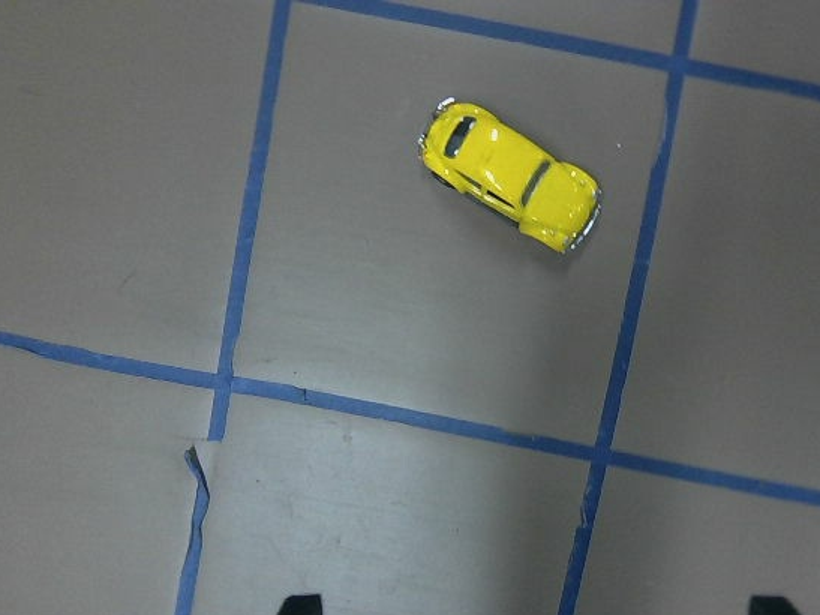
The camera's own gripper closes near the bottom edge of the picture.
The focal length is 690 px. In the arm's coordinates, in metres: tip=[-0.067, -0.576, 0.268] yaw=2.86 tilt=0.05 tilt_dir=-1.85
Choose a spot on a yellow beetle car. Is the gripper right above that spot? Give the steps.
Yellow beetle car: at (474, 153)
Where the gripper would land: (496, 428)
Error right in the picture ≈ -0.012 m
Error up in the picture ≈ 0.163 m
Picture right, in the arm's axes = (cos(yaw), sin(yaw)) = (cos(2.86), sin(2.86)) = (-0.961, 0.278)
Picture up, in the arm's axes = (-sin(yaw), cos(yaw)) = (-0.278, -0.961)
Move = error right × picture right + error up × picture up = -0.012 × (-0.961, 0.278) + 0.163 × (-0.278, -0.961) = (-0.034, -0.160) m
Target = tip + move = (-0.067, -0.576) + (-0.034, -0.160) = (-0.101, -0.736) m
Length of the move = √((-0.034)² + (-0.160)²) = 0.164 m
Lined up (within 0.02 m)? 0.164 ≥ 0.02, so no
